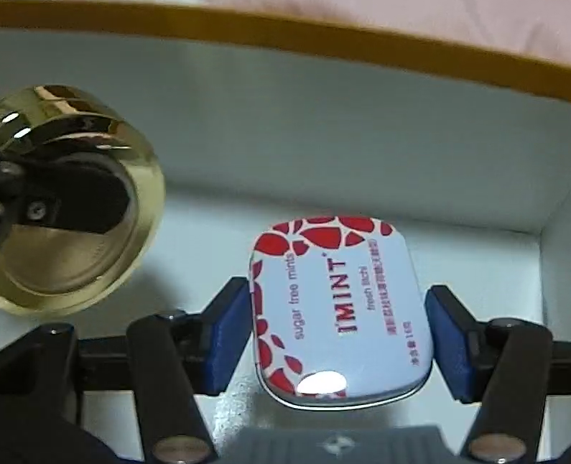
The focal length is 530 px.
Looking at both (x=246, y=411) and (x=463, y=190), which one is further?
(x=463, y=190)

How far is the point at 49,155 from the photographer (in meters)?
0.149

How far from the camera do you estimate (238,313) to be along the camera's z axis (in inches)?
5.08

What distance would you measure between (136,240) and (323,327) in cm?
7.9

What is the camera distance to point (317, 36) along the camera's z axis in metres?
0.189

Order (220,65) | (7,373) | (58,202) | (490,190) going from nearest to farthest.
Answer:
1. (7,373)
2. (58,202)
3. (220,65)
4. (490,190)

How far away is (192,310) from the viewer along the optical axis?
254 mm

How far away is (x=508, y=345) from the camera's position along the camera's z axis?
94 mm

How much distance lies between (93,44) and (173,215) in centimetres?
10.0

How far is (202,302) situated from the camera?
25.7cm

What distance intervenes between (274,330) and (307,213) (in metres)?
0.146

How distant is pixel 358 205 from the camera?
0.273m

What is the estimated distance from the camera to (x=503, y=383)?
7.9 cm

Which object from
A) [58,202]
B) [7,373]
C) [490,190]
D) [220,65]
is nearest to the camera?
[7,373]

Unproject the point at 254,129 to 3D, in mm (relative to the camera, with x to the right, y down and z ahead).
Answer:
(-14, -45, 238)

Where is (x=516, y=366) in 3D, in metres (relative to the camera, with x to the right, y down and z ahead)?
(0.038, 0.024, 0.084)

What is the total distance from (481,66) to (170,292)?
0.174 meters

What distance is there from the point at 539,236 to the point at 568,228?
0.035 metres

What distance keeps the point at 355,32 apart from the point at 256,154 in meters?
0.086

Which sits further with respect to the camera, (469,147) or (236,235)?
(236,235)

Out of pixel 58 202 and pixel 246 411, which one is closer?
pixel 58 202

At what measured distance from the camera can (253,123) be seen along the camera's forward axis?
234mm

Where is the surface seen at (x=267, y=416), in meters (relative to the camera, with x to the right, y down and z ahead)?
(-0.009, 0.077, 0.216)
